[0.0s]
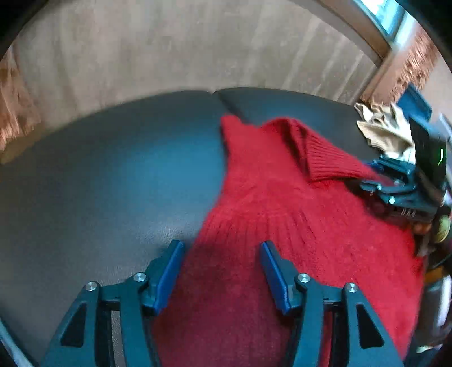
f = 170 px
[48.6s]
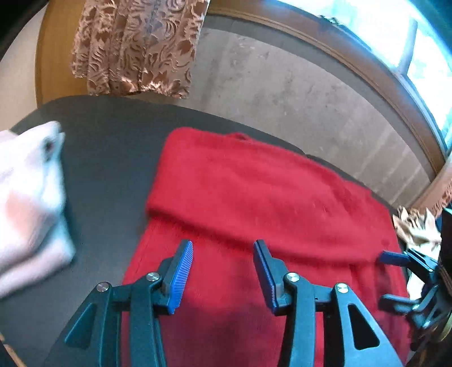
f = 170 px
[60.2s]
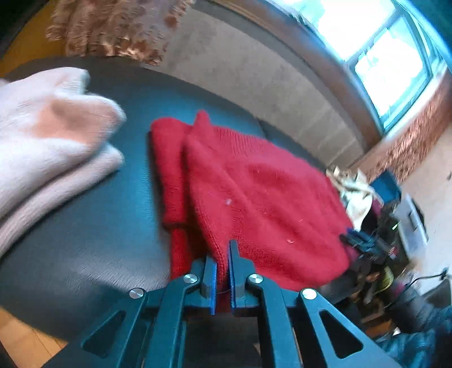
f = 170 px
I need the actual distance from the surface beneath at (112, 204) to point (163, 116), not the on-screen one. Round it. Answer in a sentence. It's about 19 centimeters.
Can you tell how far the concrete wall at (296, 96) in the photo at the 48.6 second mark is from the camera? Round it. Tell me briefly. Estimated at 50 centimeters.
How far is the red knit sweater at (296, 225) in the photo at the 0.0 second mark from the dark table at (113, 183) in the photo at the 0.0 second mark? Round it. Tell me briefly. Roughly 21 centimeters.
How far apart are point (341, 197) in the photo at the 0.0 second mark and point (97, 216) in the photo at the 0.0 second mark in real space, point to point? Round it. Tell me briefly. Roughly 30 centimeters.
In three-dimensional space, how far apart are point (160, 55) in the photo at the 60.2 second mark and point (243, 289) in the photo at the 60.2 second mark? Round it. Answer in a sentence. That's roughly 59 centimeters.
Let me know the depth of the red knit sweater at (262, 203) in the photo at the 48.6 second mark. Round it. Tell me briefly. Around 20 centimeters.
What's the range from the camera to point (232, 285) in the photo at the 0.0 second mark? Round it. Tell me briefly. Depth: 13 centimeters.
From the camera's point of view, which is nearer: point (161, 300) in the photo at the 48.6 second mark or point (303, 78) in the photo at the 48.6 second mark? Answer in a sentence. That would be point (161, 300) in the photo at the 48.6 second mark.
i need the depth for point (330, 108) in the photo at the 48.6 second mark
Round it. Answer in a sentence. It's roughly 47 centimeters from the lens.
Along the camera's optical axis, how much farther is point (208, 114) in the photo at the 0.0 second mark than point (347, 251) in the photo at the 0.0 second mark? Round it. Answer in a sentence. My estimate is 10 centimeters.
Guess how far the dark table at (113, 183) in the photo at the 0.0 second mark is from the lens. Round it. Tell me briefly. Roughly 17 centimeters from the viewpoint.
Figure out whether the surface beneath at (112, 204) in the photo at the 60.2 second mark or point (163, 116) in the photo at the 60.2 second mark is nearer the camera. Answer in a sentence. The surface beneath at (112, 204) in the photo at the 60.2 second mark sits closer.
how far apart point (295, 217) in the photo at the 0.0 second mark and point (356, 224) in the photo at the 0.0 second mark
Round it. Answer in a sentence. The distance is about 10 centimeters.
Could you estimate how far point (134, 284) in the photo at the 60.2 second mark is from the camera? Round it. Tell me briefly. About 11 centimeters from the camera.
